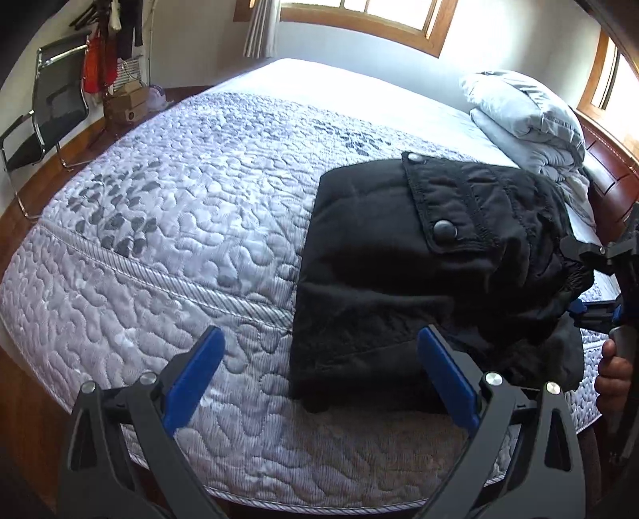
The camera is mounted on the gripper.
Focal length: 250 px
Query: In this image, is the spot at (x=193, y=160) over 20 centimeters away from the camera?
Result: Yes
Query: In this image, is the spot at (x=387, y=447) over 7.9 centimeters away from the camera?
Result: Yes
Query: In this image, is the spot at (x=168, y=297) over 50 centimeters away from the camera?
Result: No
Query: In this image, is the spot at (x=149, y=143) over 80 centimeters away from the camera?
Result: No
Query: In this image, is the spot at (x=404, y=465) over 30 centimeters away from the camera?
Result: No
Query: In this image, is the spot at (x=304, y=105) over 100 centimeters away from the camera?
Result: No
